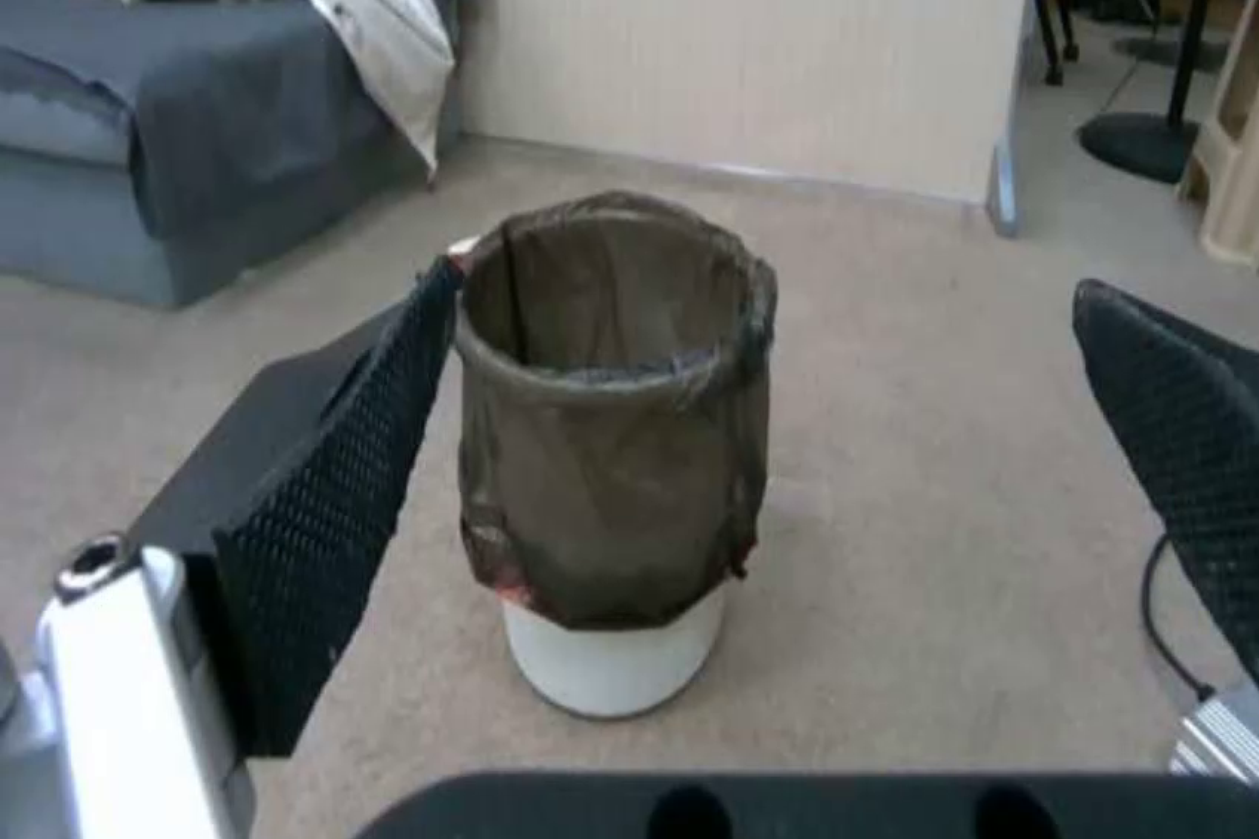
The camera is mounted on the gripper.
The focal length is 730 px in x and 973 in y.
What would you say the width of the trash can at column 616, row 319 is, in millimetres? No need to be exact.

223

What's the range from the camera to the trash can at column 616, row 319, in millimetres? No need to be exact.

667

